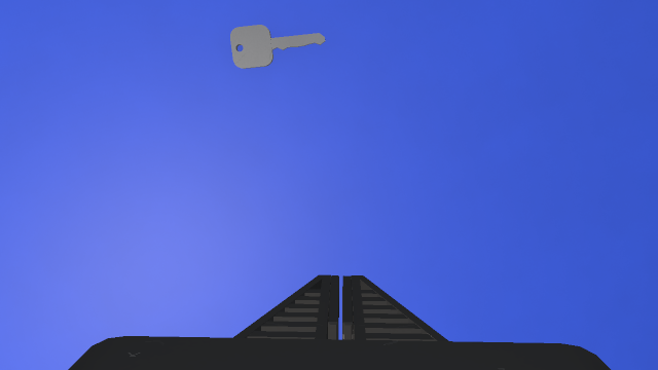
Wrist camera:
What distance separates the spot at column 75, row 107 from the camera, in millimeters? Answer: 273 mm
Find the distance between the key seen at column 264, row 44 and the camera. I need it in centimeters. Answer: 26.0 cm
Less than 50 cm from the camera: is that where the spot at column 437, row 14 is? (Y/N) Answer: Y
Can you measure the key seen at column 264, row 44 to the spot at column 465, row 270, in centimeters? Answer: 17.7 cm
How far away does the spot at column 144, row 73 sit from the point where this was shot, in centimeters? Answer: 26.8 cm
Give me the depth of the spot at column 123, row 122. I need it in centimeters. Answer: 27.4 cm
